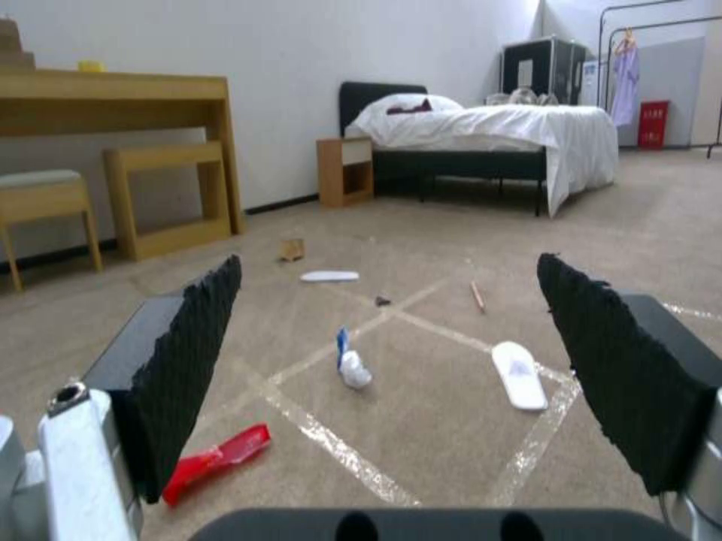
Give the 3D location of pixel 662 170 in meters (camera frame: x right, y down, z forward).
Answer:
(3.122, -0.771, 3.762)

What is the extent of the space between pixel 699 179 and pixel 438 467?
12.488 feet

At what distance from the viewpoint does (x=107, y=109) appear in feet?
6.843

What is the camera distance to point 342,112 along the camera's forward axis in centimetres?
359.2

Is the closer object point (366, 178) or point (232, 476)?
point (232, 476)

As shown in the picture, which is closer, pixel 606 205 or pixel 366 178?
pixel 606 205

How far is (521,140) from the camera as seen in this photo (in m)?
2.420

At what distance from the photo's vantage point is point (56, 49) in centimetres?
211.4

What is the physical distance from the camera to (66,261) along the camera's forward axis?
2189 mm

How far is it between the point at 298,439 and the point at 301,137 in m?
2.798

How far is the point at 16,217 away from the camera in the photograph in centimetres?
170.5

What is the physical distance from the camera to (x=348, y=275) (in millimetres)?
1667

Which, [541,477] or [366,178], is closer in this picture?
[541,477]

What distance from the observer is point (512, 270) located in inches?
63.61

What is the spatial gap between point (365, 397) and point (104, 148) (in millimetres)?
2256

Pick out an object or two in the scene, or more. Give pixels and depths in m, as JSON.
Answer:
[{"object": "crumpled white paper", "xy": [353, 368], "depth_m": 0.948}]

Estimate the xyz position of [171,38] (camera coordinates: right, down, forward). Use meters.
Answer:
(-1.307, -1.197, 2.513)

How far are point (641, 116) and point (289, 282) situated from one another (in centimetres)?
629.8
